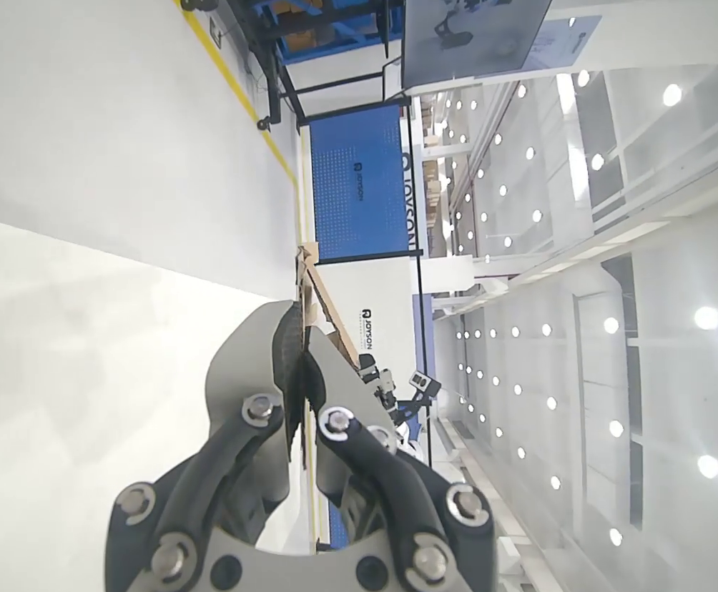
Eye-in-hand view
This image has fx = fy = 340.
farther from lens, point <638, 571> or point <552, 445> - Point <552, 445>.
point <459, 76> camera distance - 9.0 ft.
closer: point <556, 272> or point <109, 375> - Point <109, 375>.
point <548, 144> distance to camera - 16.0 ft.
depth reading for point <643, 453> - 13.4 ft.
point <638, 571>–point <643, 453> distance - 4.5 ft.
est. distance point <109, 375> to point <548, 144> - 18.6 ft.
